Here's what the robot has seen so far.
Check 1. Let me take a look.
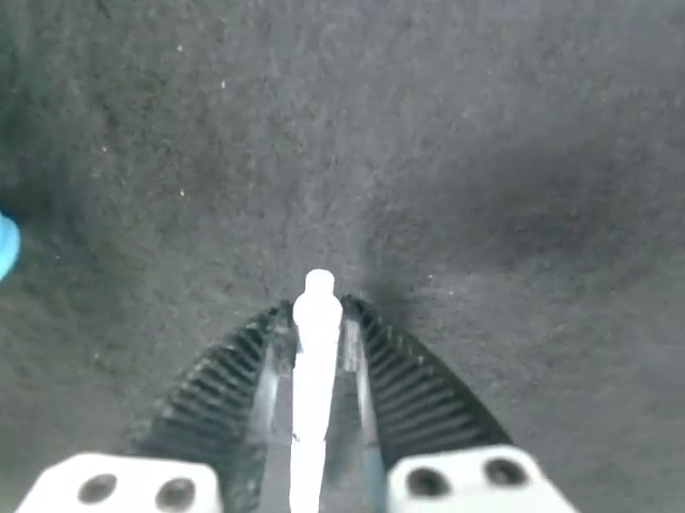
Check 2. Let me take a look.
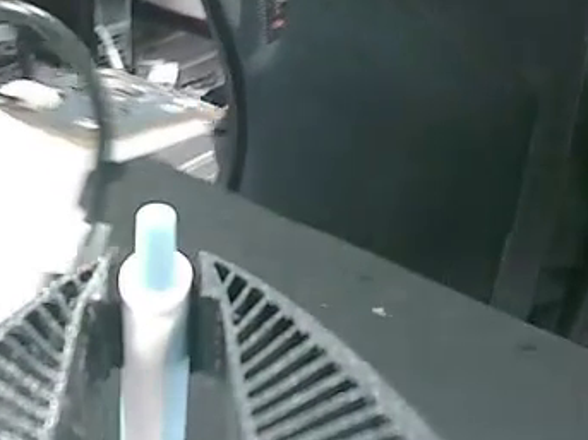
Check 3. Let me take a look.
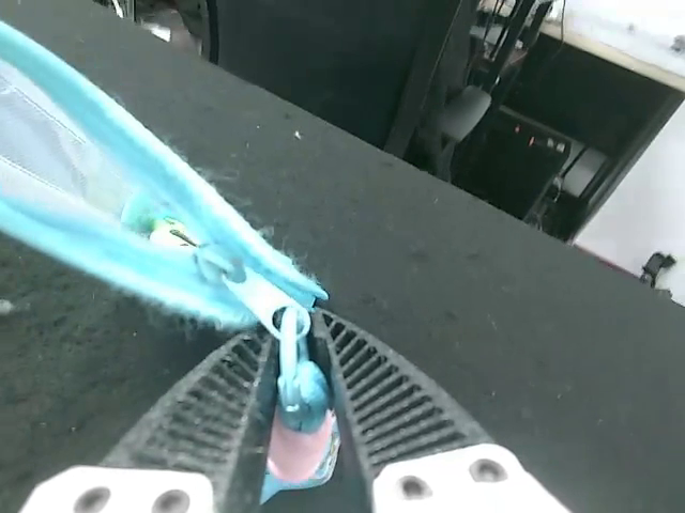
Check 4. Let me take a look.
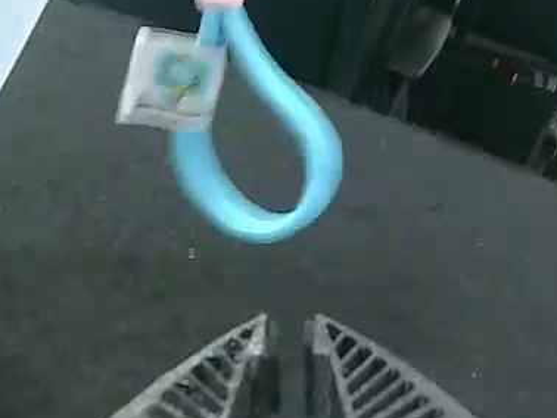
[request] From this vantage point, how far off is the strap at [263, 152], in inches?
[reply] Approximately 15.3in
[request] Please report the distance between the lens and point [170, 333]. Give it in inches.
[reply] Approximately 10.7in
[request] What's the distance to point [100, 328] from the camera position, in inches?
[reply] Approximately 10.6in
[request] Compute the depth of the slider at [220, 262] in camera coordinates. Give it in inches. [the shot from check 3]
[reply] Approximately 5.3in
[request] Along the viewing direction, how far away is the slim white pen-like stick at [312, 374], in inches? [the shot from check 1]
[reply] Approximately 5.3in
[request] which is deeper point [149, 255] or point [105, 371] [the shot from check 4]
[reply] Point [149, 255]
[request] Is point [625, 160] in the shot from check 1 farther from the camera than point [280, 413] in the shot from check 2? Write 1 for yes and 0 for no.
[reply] 1
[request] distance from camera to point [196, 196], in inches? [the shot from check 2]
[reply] Approximately 22.9in
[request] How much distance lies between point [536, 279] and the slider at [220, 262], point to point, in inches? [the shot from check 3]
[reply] Approximately 11.9in
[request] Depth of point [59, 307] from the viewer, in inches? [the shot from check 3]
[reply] Approximately 9.7in
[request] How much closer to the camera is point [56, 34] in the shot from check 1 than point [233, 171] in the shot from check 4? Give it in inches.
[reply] 10.0in
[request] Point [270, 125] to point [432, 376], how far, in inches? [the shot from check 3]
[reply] Approximately 10.3in
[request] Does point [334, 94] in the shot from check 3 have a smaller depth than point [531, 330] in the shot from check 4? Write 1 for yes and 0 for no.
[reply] 0
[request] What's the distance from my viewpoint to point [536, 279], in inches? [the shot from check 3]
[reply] Approximately 14.8in
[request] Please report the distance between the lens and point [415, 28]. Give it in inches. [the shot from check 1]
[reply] Approximately 4.3in
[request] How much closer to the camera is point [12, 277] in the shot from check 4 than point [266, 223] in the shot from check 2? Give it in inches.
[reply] 10.8in
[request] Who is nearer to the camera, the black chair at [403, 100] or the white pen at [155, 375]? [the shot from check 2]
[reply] The white pen
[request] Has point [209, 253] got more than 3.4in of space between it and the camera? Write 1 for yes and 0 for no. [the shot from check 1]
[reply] 1
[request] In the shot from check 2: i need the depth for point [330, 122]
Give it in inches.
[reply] Approximately 29.9in
